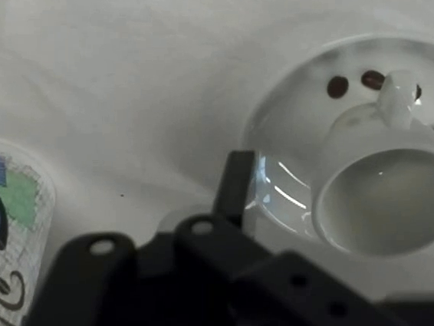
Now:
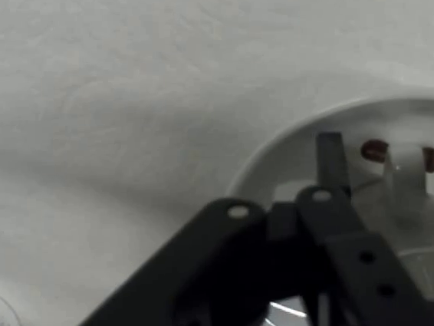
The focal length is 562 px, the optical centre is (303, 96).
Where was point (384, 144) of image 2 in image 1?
[382, 76]
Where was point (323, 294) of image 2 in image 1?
on the gripper
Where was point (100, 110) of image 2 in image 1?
[162, 19]
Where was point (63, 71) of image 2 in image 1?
out of view
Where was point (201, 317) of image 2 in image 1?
on the gripper
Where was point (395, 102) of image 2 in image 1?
[394, 42]
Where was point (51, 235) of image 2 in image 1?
[101, 119]
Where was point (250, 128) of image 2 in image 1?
[277, 50]
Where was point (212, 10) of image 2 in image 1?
out of view
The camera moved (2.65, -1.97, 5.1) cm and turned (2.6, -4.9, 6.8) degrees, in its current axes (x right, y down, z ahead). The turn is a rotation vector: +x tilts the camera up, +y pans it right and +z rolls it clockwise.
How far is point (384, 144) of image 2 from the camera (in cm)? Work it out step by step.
Match in image 1: (382, 76)
Lens distortion: small
Without the rotation = (382, 76) rotated by (-2.6, 4.9, -6.8) degrees = (430, 89)
Disparity in y = 89 - 144 = -55 px
Pixels from centre = 89 - 96 = -7 px
Depth = (focal length · move down - pixels from centre · move ahead) / disparity = (562 · (-1.97) - (-7) · 5.1) / (-55) = (-1107.14 - (-35.7)) / (-55) = -1071.44 / (-55) = 19.5 cm
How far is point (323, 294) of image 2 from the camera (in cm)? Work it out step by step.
Match in image 1: it moves with the camera, so can't triangulate
Estimated depth ≈ 10.6 cm
